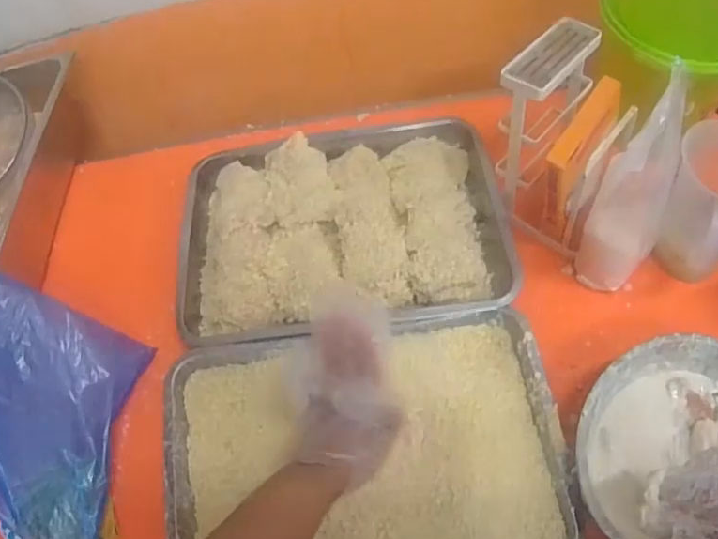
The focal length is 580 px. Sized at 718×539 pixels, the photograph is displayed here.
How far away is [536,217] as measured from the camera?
26.83 inches

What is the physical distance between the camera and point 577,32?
56.7 cm

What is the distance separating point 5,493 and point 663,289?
2.478ft

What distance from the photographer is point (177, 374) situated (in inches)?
23.08

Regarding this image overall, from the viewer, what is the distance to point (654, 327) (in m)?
0.592

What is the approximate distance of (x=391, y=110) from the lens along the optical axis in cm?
80.2

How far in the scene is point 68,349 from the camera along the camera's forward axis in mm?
572

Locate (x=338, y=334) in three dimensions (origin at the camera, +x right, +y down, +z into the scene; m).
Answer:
(-0.017, 0.055, 0.480)

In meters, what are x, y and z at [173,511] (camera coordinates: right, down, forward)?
(-0.177, 0.236, 0.502)

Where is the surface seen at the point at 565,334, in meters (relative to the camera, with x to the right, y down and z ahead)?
(0.229, 0.075, 0.615)

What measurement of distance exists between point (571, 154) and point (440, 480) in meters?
0.326

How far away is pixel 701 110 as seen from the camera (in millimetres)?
628

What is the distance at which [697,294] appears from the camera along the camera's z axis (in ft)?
1.962

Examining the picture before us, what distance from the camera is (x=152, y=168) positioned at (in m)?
0.805

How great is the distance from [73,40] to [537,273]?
2.543 ft
